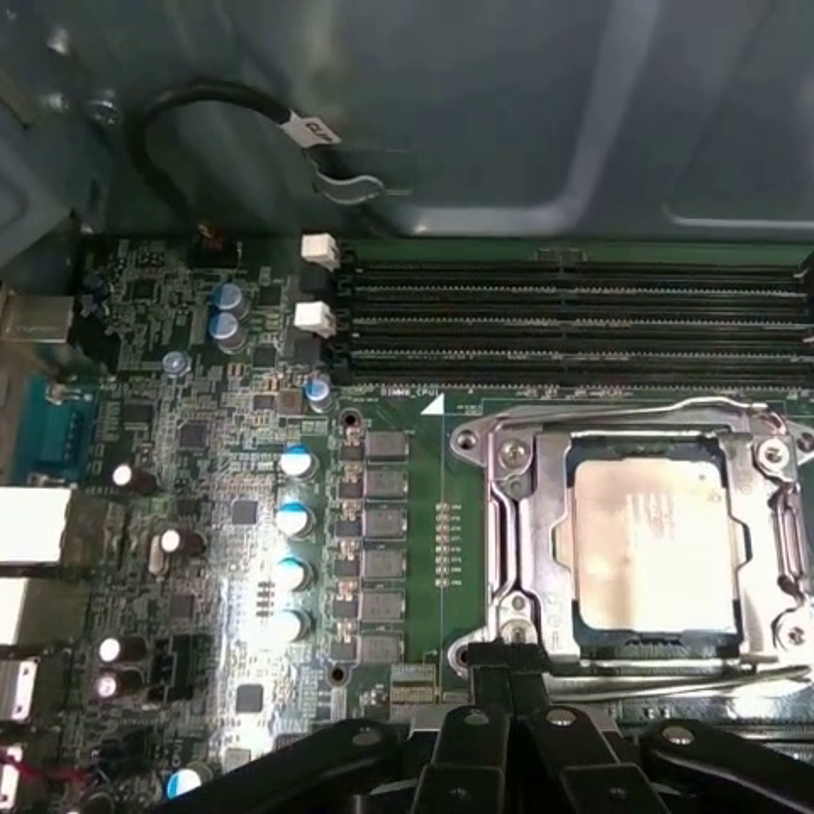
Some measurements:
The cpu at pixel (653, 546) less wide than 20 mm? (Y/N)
N.
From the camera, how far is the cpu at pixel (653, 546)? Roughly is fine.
I'd say 17 cm.
